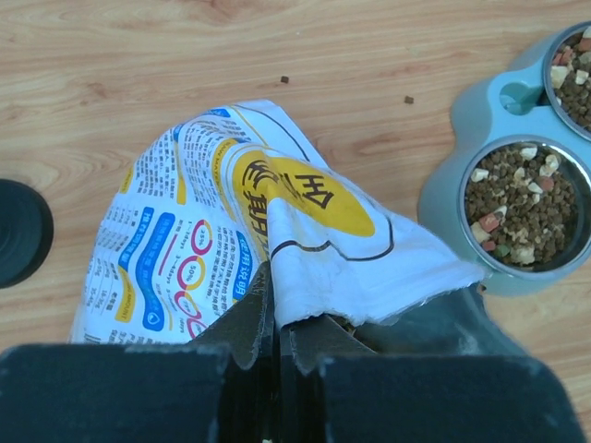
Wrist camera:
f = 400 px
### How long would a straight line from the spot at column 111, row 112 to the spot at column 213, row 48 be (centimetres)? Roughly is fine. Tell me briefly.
Roughly 13cm in a straight line.

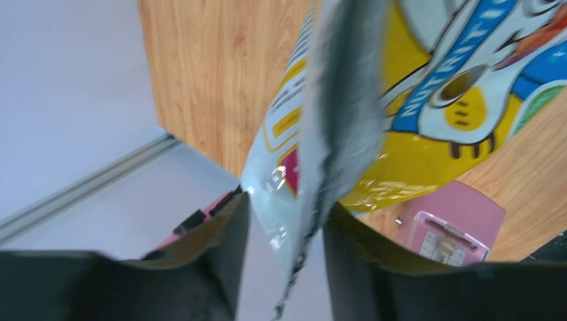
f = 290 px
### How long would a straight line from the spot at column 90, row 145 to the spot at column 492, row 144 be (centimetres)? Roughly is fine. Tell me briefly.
Roughly 66cm in a straight line.

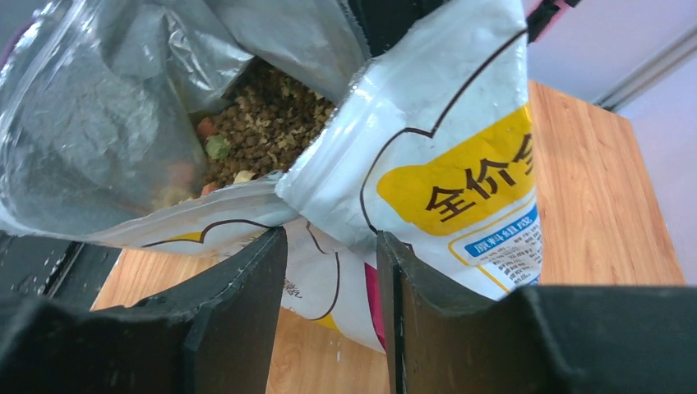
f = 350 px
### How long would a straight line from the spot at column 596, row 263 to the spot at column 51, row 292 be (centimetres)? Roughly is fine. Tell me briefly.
Roughly 61cm in a straight line.

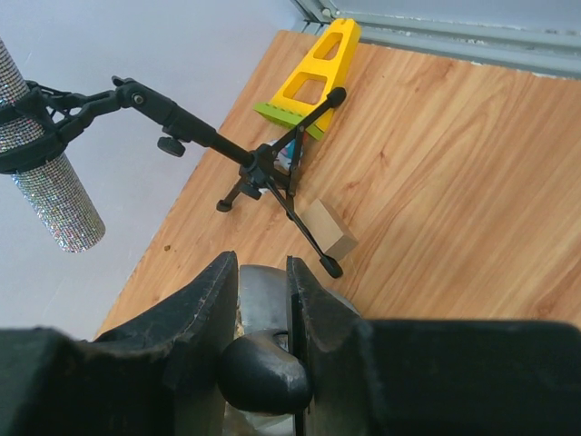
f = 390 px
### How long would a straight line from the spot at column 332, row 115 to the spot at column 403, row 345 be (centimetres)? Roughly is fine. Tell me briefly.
Roughly 40cm in a straight line.

